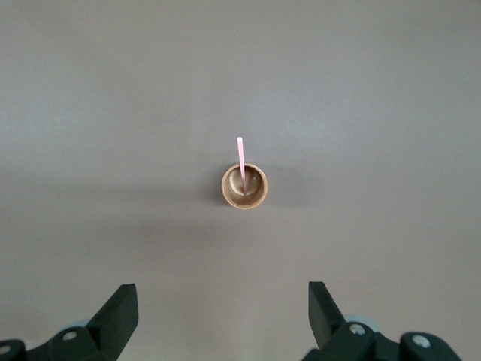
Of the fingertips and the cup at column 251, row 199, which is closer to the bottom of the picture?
the fingertips
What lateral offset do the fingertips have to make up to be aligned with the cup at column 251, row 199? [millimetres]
31 millimetres to the right
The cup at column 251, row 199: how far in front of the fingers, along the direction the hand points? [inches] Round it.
15 inches
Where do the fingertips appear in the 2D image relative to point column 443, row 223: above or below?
below
